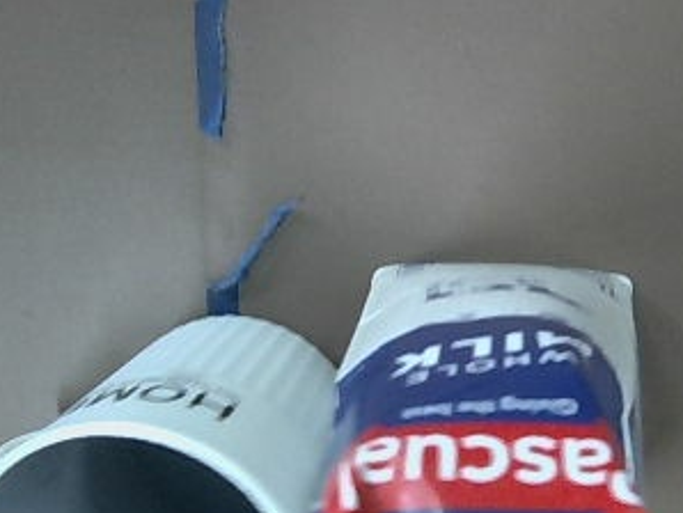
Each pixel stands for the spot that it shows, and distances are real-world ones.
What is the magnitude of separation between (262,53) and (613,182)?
0.10 meters

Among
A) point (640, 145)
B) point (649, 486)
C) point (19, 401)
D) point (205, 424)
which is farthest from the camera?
point (19, 401)

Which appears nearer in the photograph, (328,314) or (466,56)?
(466,56)

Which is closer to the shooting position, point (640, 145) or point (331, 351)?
point (640, 145)

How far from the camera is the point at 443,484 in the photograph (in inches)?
5.67

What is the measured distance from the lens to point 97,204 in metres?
0.32

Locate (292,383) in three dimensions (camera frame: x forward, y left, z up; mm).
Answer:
(286, 13, -34)

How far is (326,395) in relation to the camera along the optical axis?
0.30 m

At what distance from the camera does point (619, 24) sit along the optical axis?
287 millimetres

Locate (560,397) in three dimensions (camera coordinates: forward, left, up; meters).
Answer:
(0.157, -0.033, -0.021)

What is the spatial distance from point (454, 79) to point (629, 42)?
0.157 ft

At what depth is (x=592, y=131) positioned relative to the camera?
29.4cm

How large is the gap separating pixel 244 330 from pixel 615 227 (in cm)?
10.9

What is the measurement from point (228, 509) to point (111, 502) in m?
0.04

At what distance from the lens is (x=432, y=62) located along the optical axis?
0.30m

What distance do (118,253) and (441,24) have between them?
0.12 metres

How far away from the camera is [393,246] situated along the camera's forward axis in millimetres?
311

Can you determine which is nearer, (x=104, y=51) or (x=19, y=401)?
(x=104, y=51)

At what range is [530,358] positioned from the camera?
16.9cm

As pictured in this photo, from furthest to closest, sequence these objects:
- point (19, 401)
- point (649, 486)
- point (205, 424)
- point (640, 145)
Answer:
1. point (19, 401)
2. point (649, 486)
3. point (640, 145)
4. point (205, 424)

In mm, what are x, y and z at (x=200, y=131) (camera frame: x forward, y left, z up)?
(313, 40, 35)

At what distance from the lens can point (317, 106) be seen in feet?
1.00

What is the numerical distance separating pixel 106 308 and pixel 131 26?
0.273 feet
